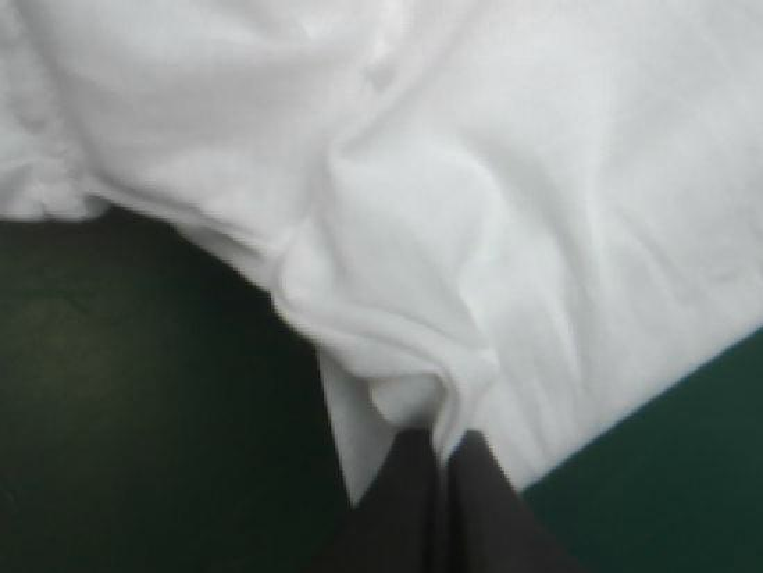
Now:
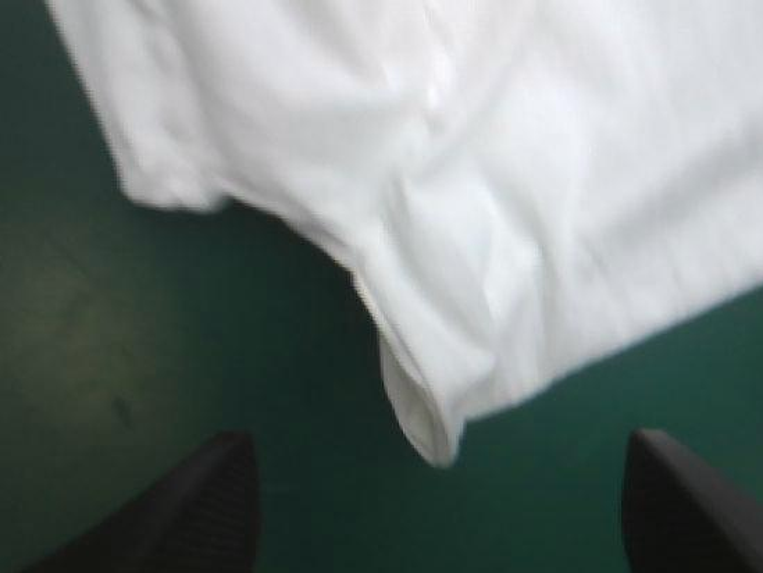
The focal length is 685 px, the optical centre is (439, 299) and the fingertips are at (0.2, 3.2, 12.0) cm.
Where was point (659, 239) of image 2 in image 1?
[737, 216]
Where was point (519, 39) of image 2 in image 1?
out of view
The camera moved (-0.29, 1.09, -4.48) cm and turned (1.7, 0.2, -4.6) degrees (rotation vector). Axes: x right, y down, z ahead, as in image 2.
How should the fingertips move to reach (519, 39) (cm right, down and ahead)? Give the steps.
In image 1: out of view, so can't triangulate
Depth ~ 17.0 cm
Right of the camera = (x - centre x) * depth / focal length = (519 - 439) * 17.0 / 685 = 2.0 cm
Down from the camera = (y - centre y) * depth / focal length = (39 - 299) * 17.0 / 685 = -6.5 cm
From the fingertips = (right, down, depth) - fingertips = (2.0, -6.5, 17.0) - (0.2, 3.2, 12.0) = (1.8, -9.7, 5.0) cm
Between the fingers? no
